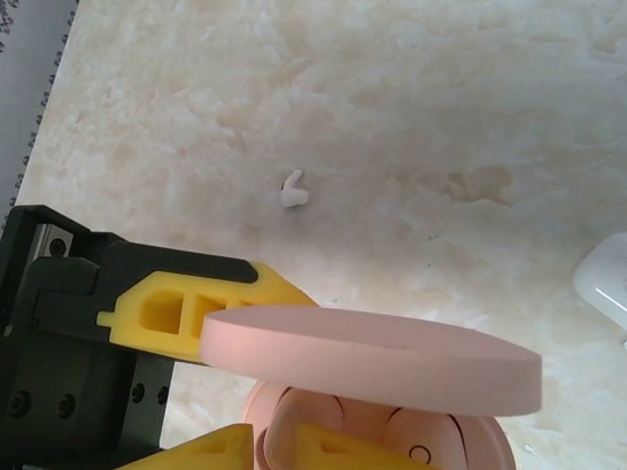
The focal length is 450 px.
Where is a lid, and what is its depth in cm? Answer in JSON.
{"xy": [393, 361], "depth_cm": 6.1}
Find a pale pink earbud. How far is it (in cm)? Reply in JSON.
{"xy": [426, 437], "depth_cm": 8.7}
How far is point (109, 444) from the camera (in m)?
0.135
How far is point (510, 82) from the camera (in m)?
0.304
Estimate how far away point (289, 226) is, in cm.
36.6
